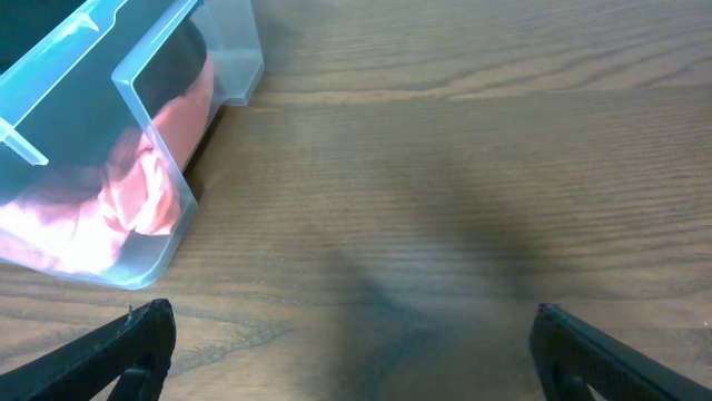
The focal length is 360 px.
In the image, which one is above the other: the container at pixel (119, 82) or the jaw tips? The container at pixel (119, 82).
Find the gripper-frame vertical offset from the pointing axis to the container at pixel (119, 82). Up by 49 millimeters.
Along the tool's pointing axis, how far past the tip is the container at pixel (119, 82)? 117 millimeters.
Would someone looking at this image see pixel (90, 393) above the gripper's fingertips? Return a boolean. False.
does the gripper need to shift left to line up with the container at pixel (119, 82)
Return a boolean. True
